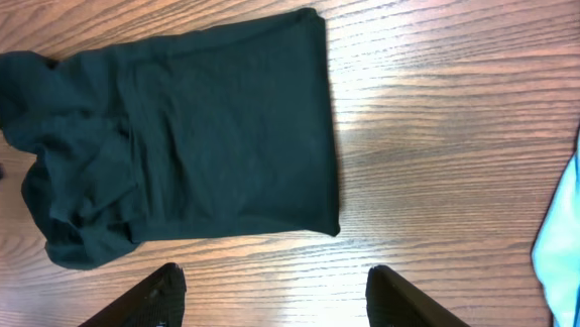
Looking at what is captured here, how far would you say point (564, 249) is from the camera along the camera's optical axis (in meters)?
0.291

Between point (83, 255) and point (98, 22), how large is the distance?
26.9cm

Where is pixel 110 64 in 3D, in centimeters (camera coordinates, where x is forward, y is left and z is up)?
(33.2, 18.8, 10.4)

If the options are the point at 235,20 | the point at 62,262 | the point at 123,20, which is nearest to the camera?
the point at 235,20

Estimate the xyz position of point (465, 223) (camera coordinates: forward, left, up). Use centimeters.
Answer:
(31.2, -16.3, -5.6)

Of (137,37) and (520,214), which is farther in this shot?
(137,37)

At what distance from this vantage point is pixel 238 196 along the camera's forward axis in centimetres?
35.1

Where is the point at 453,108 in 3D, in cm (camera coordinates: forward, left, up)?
(29.4, -14.4, 4.9)

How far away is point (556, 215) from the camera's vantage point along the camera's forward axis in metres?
0.289

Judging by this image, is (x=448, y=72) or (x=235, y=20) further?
(x=235, y=20)

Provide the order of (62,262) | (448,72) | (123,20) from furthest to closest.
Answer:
(62,262) → (123,20) → (448,72)

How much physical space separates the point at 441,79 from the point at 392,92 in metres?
0.041

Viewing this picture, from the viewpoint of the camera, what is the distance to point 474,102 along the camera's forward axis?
0.290 m

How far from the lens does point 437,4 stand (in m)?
0.281

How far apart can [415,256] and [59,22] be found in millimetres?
465

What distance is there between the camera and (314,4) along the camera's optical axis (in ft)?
0.987

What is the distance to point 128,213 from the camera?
0.351 meters

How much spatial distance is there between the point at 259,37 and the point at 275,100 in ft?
0.204

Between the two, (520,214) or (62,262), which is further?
(62,262)

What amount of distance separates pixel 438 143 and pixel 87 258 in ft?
1.329

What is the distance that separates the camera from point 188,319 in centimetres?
40.4

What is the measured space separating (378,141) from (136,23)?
0.921ft

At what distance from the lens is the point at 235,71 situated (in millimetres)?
328
